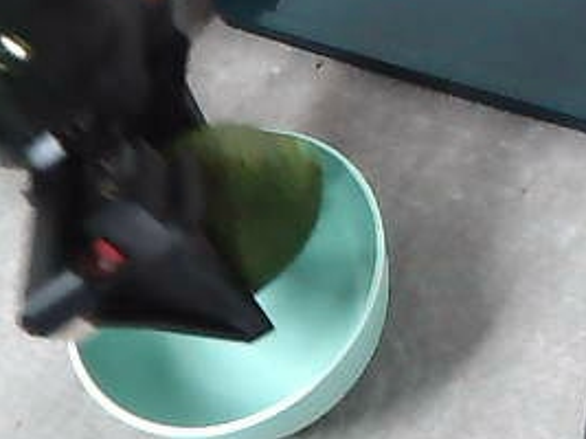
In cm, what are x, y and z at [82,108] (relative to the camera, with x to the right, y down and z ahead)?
(-5.5, -2.9, 25.4)

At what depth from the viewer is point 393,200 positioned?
15.80 inches

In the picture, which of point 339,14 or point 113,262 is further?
point 339,14

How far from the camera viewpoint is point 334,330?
14.65 inches

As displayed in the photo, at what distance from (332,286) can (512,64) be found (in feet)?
0.394

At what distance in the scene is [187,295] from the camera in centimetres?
28.1

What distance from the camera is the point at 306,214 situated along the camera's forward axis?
0.347 m

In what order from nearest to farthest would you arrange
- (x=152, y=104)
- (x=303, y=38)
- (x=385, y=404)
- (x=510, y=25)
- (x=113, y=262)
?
(x=113, y=262) → (x=152, y=104) → (x=385, y=404) → (x=510, y=25) → (x=303, y=38)

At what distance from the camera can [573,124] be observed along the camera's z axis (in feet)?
1.265

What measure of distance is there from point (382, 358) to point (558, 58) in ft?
0.465

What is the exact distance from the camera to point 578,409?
335mm

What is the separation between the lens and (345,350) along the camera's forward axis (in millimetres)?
317

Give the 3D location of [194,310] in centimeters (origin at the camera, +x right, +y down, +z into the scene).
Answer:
(-2.9, 2.7, 28.8)

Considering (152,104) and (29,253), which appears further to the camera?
(152,104)

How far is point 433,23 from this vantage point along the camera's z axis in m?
0.436

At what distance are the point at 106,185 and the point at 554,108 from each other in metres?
0.200

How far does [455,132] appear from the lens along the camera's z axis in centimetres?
40.8

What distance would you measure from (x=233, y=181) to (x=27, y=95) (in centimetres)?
8.4

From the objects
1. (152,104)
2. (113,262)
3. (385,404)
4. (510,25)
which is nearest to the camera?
(113,262)

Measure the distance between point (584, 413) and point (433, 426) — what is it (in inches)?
1.95

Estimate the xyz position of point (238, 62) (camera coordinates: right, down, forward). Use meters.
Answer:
(-0.026, -0.076, 0.473)

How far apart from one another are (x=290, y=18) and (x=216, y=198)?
192 millimetres
